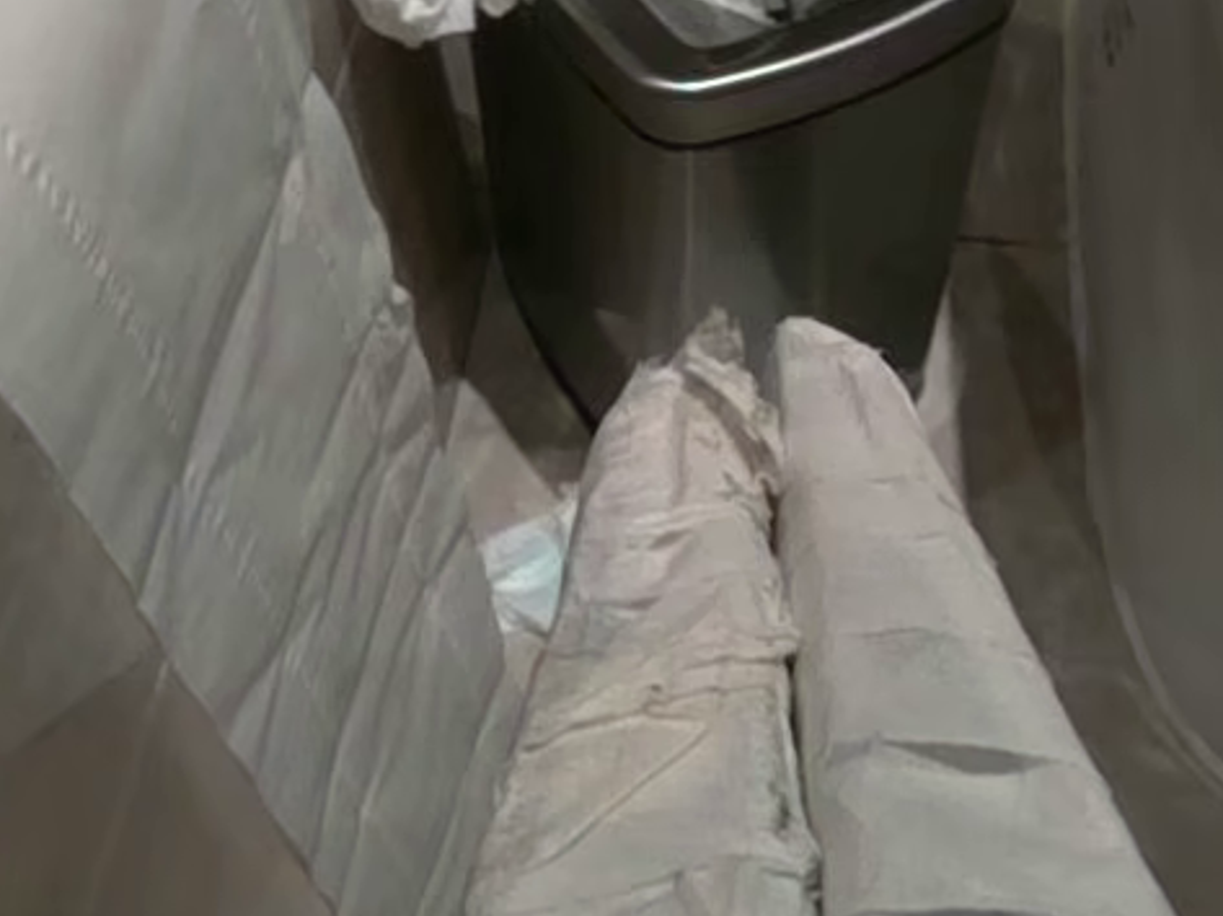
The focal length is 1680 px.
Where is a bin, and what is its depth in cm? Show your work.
Location: (722, 153)
Opposite edges: (477, 61), (1011, 2)
Size in pixels = √((1011 - 477)² + (61 - 2)²) = 537 px
Real size ≈ 21.9 cm
Depth = focal length × real size / size in pixels = 1680 × 21.9 / 537 = 68.5 cm
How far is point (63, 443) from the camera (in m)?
0.204
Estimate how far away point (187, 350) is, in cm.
24.1
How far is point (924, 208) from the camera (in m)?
0.733
